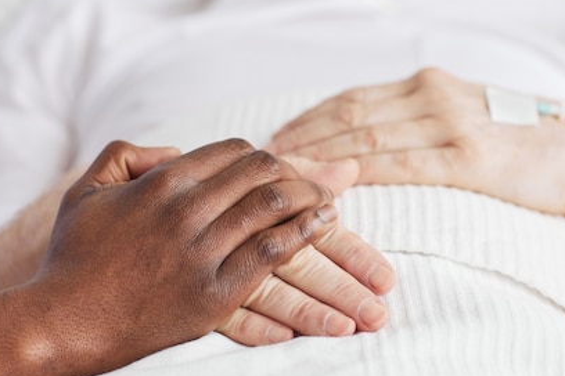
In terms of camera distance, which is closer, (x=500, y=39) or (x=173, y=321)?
(x=173, y=321)

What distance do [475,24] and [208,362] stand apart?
0.70 m

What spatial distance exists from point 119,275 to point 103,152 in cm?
14

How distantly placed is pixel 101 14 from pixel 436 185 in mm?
597

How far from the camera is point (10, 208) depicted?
4.07ft

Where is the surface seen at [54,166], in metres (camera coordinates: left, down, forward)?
(0.26, -0.02, 1.30)

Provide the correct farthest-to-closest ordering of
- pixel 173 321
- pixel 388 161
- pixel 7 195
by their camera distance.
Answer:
pixel 7 195 > pixel 388 161 > pixel 173 321

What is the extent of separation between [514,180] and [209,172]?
0.91ft

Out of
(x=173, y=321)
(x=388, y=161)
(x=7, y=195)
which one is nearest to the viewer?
(x=173, y=321)

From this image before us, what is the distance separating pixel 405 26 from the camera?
4.16 feet

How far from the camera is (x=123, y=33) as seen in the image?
4.41ft

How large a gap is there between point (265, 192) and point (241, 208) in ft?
0.07

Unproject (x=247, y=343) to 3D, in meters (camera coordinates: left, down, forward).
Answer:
(0.02, 0.11, 0.77)

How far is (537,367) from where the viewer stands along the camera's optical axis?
2.46 ft

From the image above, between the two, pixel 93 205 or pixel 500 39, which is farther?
pixel 500 39

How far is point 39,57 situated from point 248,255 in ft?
2.15

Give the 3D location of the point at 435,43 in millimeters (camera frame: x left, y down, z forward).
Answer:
(-164, -156, 1215)

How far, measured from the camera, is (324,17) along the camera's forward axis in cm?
132

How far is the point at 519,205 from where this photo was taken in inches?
37.0

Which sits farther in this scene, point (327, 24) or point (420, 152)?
point (327, 24)

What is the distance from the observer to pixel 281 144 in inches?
38.4

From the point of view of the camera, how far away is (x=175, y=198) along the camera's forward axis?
78cm

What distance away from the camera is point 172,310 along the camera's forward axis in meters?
0.76
